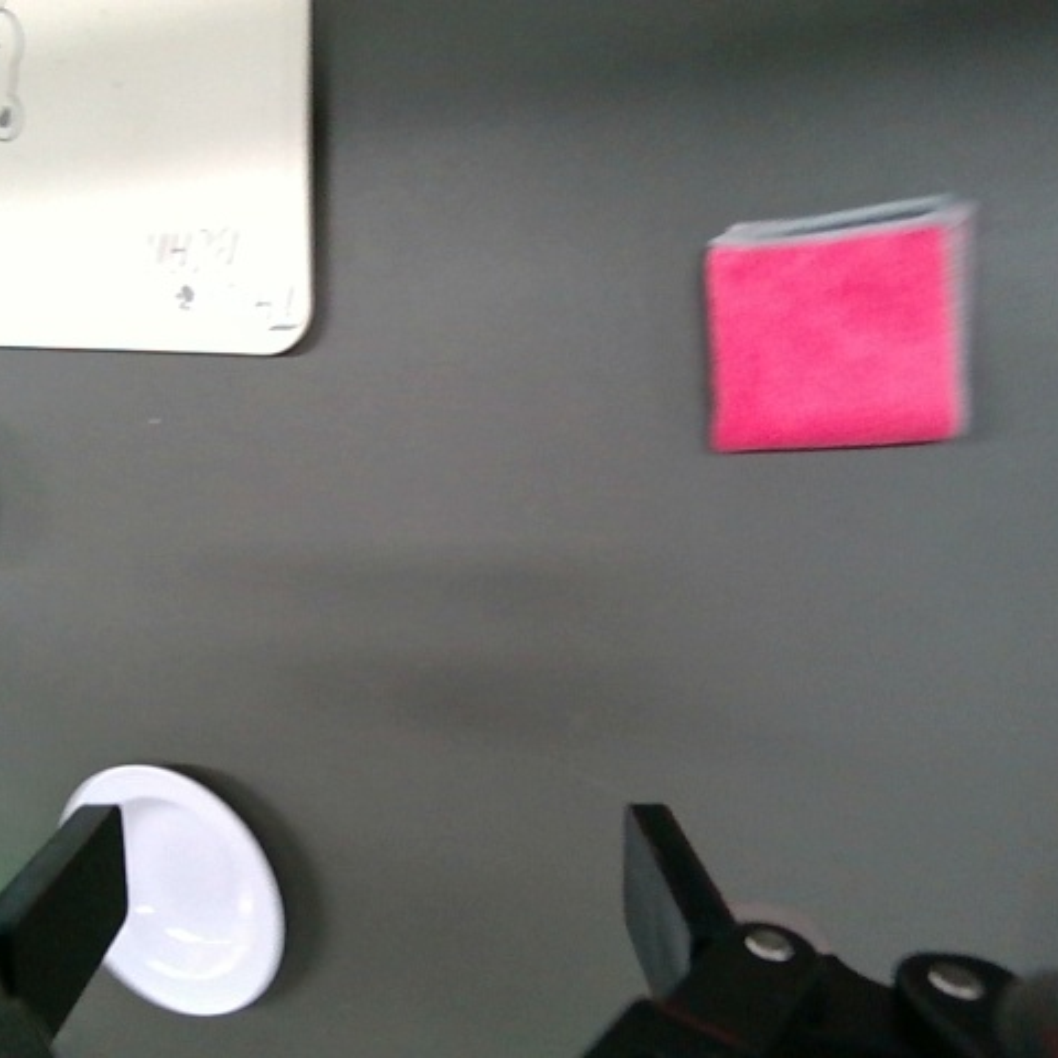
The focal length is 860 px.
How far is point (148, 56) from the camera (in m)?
0.587
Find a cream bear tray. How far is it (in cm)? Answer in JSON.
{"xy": [102, 159], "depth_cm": 61.9}
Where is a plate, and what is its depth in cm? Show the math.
Pixel: (199, 946)
Edge pixels: (148, 765), (215, 1014)
Span in pixels = sqrt((215 - 148)^2 + (1014 - 765)^2) = 258 px
Real span: about 21.8 cm
Depth = focal length * real span / span in pixels = 860 * 21.8 / 258 = 72.7 cm
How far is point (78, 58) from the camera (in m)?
0.609
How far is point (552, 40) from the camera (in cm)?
48.6
